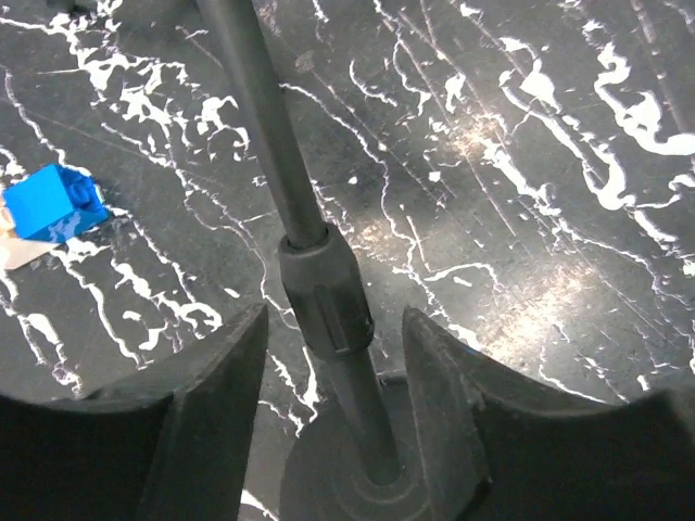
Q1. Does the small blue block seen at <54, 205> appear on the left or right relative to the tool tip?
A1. Left

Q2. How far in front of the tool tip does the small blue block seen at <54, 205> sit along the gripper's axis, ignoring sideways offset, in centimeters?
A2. 10.3 cm

